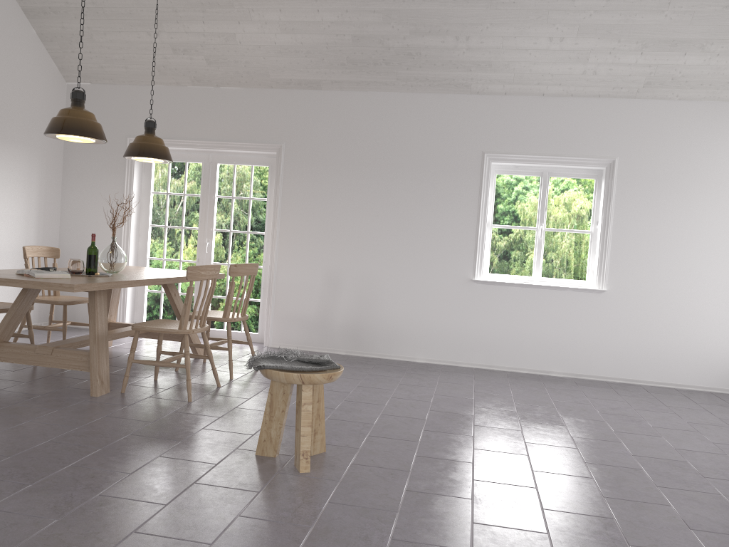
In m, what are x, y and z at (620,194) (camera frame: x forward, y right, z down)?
(5.88, 2.38, -0.74)

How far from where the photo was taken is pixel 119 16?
5977mm

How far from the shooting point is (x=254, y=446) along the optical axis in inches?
131

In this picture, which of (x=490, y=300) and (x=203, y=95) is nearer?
(x=490, y=300)

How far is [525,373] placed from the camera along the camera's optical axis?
604cm

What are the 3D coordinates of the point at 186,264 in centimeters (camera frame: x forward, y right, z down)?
(688, -194, -10)

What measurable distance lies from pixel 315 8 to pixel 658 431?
14.4 ft

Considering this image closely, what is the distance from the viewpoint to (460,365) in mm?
6181

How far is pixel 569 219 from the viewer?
6.17m

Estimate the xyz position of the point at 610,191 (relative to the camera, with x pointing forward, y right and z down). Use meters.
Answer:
(5.90, 2.30, -0.77)

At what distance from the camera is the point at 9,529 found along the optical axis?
88.5 inches

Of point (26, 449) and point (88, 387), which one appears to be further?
point (88, 387)

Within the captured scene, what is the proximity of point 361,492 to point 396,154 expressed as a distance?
405 cm

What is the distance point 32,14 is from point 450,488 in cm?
597

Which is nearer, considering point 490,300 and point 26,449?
point 26,449

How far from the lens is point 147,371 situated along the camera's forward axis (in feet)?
16.3

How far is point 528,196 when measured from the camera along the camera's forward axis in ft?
20.4

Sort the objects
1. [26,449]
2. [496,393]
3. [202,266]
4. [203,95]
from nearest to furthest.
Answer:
1. [26,449]
2. [202,266]
3. [496,393]
4. [203,95]

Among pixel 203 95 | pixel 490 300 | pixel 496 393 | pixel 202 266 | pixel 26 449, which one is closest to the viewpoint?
pixel 26 449

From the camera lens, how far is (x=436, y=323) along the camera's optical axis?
20.4 ft

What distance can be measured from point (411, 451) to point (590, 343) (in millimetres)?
3164

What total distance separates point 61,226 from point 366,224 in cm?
338

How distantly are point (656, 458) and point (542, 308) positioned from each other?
250 cm
